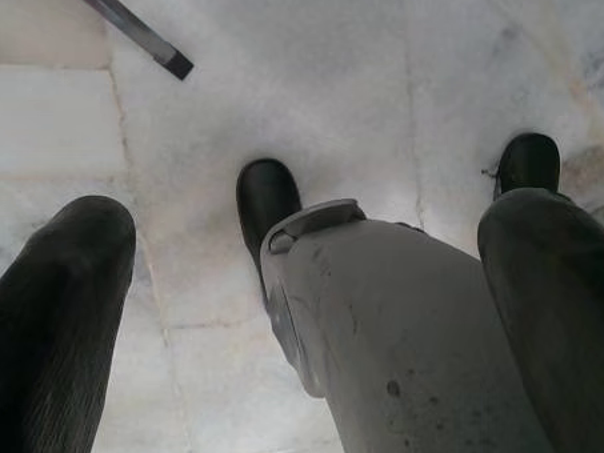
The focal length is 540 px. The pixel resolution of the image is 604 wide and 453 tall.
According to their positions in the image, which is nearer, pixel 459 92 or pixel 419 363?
pixel 419 363

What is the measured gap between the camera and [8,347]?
0.059 m

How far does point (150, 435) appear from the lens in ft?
2.030

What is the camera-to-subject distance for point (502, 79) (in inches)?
23.20

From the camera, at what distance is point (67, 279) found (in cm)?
7.0

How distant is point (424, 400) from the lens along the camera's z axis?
0.361ft

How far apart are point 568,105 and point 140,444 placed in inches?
24.42

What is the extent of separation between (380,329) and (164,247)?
1.553 ft

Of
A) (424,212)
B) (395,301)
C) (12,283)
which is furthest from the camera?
(424,212)

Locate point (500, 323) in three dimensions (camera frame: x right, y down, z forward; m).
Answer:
(0.044, 0.022, 0.124)

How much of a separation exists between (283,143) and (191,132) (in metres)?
0.098

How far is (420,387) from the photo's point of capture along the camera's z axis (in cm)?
11.3

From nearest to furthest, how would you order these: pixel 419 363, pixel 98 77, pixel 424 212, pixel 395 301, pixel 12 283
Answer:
pixel 12 283
pixel 419 363
pixel 395 301
pixel 98 77
pixel 424 212

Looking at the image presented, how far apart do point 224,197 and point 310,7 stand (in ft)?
0.717

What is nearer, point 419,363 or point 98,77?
point 419,363

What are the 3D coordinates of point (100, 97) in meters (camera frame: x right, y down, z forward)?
(-0.206, -0.132, 0.532)

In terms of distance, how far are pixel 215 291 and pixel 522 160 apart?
0.366m

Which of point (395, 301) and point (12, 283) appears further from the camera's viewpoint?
point (395, 301)

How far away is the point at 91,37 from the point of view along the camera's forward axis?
20.34 inches

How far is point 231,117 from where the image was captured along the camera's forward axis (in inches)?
22.00

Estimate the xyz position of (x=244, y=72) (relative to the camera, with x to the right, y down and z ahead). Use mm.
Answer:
(-59, -160, 551)

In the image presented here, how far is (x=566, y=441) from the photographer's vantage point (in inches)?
3.11

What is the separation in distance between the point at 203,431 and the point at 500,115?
49.3 centimetres
